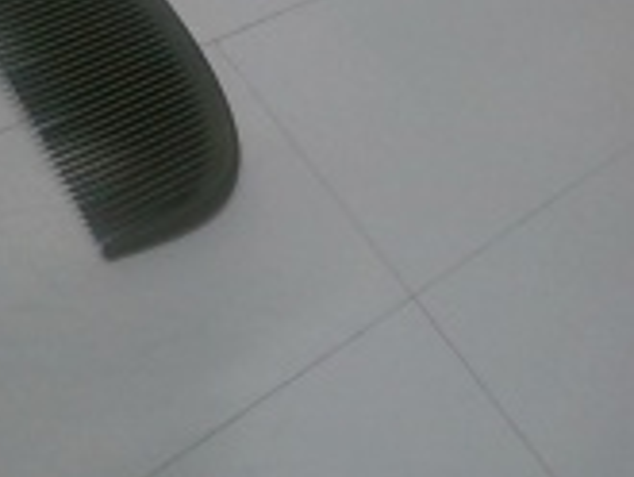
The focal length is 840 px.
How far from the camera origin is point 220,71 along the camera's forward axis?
0.782 feet

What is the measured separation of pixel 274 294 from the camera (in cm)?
21.2

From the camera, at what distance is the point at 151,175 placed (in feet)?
0.70

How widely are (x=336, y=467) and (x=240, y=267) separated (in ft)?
0.18

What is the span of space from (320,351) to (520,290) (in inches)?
2.49

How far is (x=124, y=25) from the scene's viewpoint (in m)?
0.23

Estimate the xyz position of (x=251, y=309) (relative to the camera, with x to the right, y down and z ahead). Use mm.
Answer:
(-17, 18, 208)

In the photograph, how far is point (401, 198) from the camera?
0.782 feet

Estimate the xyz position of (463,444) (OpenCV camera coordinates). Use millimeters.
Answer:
(36, 51, 210)

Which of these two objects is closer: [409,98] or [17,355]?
[17,355]

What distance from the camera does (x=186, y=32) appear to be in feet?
0.76

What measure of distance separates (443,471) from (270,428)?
0.04 m

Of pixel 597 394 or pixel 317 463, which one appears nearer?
pixel 317 463

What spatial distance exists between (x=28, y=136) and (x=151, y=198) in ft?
0.12

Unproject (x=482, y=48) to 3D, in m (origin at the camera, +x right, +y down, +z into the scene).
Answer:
(0.052, -0.060, 0.275)

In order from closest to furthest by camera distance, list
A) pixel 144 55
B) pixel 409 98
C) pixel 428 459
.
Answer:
pixel 428 459
pixel 144 55
pixel 409 98

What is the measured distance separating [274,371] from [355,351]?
22 mm

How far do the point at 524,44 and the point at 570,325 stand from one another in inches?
3.86

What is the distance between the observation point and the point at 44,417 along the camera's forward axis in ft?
0.59

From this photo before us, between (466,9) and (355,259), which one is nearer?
(355,259)

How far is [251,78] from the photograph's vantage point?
240 mm

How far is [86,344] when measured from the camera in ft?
0.62

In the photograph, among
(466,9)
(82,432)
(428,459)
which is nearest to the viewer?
(82,432)
